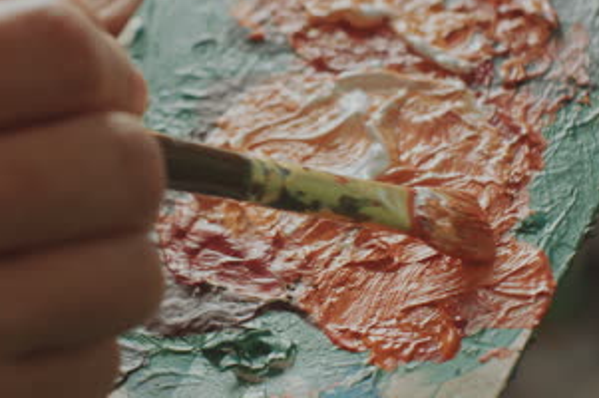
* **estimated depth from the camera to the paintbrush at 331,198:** 318 mm
